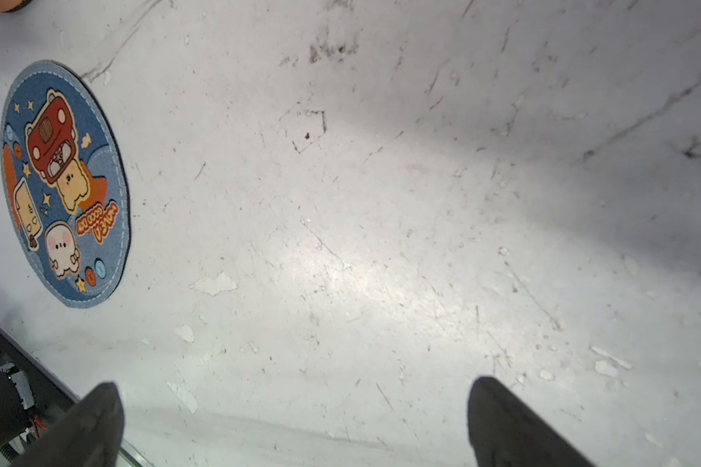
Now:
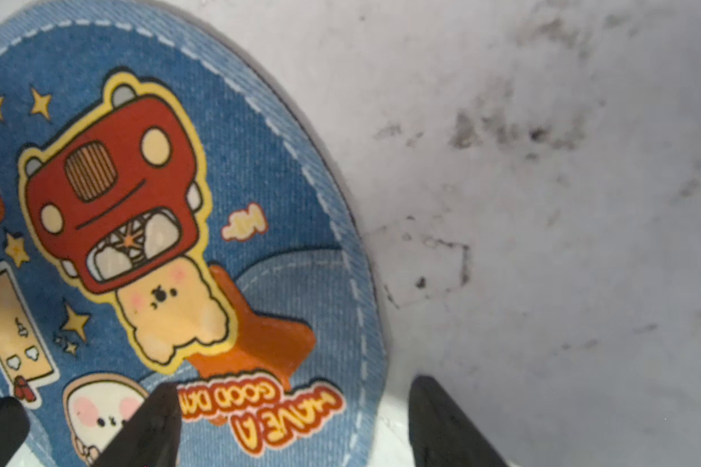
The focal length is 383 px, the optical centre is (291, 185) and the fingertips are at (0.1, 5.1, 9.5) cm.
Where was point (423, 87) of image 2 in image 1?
[295, 37]
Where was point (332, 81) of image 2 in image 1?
[259, 42]
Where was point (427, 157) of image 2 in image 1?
[301, 70]
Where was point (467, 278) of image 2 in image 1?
[325, 128]
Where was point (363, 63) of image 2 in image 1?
[270, 30]
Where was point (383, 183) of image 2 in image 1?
[285, 87]
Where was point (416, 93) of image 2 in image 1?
[293, 40]
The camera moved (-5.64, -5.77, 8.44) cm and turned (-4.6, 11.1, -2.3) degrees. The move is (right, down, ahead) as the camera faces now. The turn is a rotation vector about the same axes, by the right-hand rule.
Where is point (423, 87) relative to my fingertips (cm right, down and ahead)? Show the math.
Same point in image 1: (295, 37)
Lens distortion: small
Without the rotation = (295, 37) rotated by (4.6, -11.1, 2.3) degrees = (226, -4)
Disparity in x = 226 - 423 = -197 px
Pixels from centre = 226 - 291 = -65 px
Depth = (focal length * move right - pixels from centre * move ahead) / disparity = (383 * (-5.64) - (-65) * 8.44) / (-197) = (-2160.12 - (-548.6)) / (-197) = -1611.52 / (-197) = 8.2 cm
Right of the camera = (x - centre x) * depth / focal length = (423 - 291) * 8.2 / 383 = 2.8 cm
Down from the camera = (y - centre y) * depth / focal length = (87 - 185) * 8.2 / 383 = -2.1 cm
Offset = (right, down, depth) - fingertips = (2.8, -2.1, 8.2) - (0.1, 5.1, 9.5) = (2.7, -7.2, -1.3) cm
Between the fingers? no
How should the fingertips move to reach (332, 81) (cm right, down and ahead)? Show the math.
Same point in image 1: (259, 42)
Lens distortion: small
Without the rotation = (259, 42) rotated by (4.6, -11.1, 2.3) degrees = (186, -3)
Disparity in x = 186 - 332 = -146 px
Pixels from centre = 186 - 291 = -105 px
Depth = (focal length * move right - pixels from centre * move ahead) / disparity = (383 * (-5.64) - (-105) * 8.44) / (-146) = (-2160.12 - (-886.2)) / (-146) = -1273.92 / (-146) = 8.7 cm
Right of the camera ≈ 0.9 cm
Down from the camera ≈ -2.2 cm
Offset = (right, down, depth) - fingertips = (0.9, -2.2, 8.7) - (0.1, 5.1, 9.5) = (0.8, -7.3, -0.8) cm
Between the fingers? no
